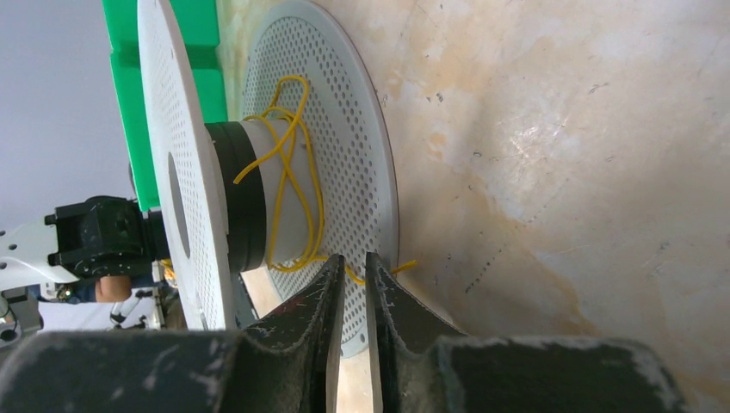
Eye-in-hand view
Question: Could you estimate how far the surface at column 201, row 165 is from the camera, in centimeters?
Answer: 10.3

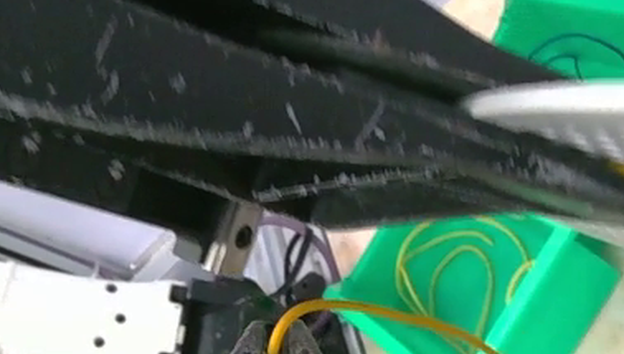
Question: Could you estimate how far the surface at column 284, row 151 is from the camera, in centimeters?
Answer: 11.5

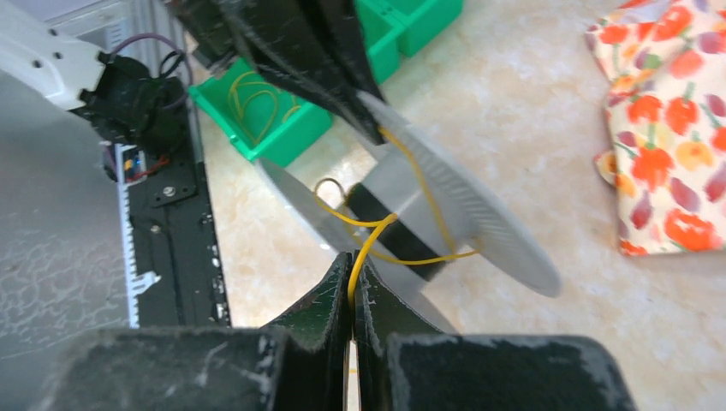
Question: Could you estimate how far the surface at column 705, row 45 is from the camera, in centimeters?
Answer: 36.6

